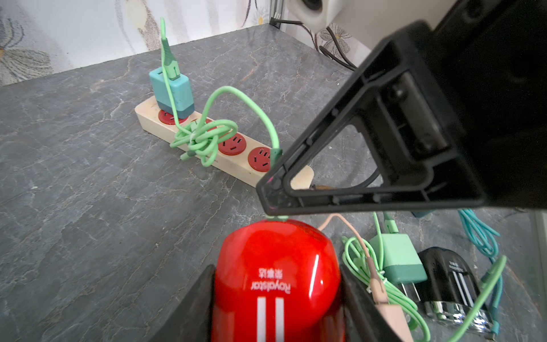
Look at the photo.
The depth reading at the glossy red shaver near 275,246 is 2.8 inches.
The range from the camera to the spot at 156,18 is 15.3 inches.
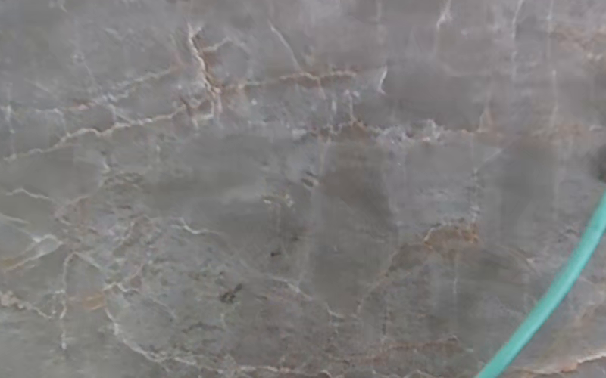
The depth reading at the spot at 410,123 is 5.1 inches.
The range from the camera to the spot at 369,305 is 4.9 inches.
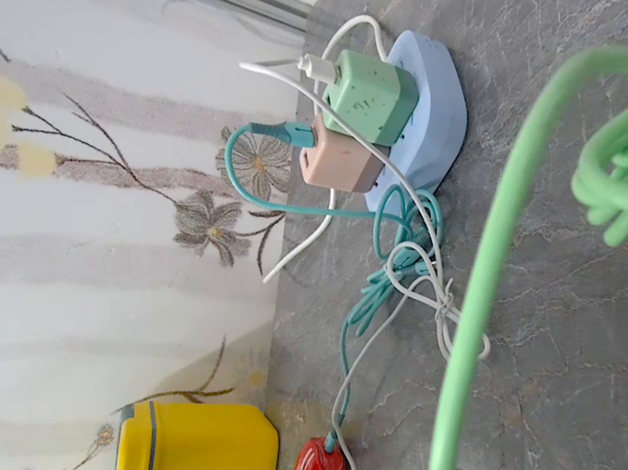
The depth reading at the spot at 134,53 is 29.8 inches.
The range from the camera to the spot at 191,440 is 22.7 inches.
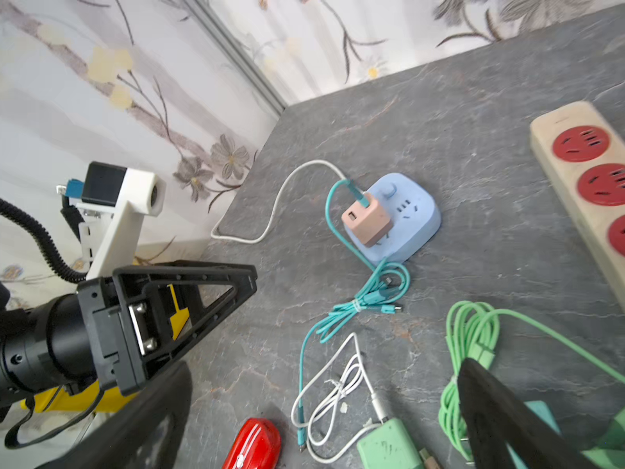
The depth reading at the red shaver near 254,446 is 11.0 inches.
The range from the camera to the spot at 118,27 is 20.5 inches.
